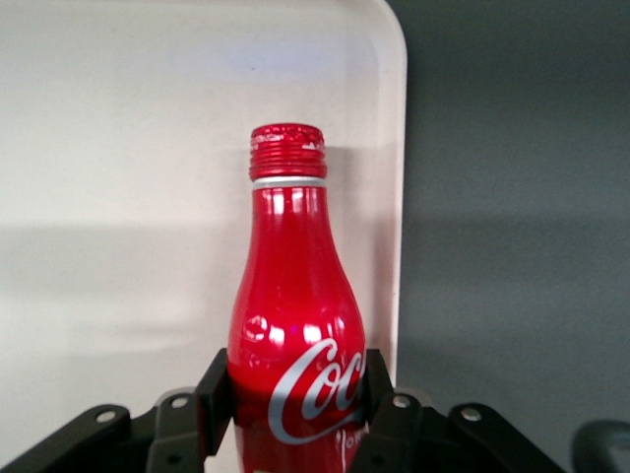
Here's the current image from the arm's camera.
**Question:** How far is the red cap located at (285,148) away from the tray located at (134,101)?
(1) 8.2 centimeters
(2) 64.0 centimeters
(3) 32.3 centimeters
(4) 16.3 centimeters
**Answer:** 1

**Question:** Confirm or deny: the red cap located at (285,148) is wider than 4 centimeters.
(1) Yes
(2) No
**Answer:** 2

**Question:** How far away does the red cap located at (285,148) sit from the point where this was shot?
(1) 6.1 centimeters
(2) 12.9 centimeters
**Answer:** 2

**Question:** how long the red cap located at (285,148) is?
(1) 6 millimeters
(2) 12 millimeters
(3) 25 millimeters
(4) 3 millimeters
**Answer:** 3

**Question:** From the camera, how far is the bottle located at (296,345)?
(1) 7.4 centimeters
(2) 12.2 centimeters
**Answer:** 2

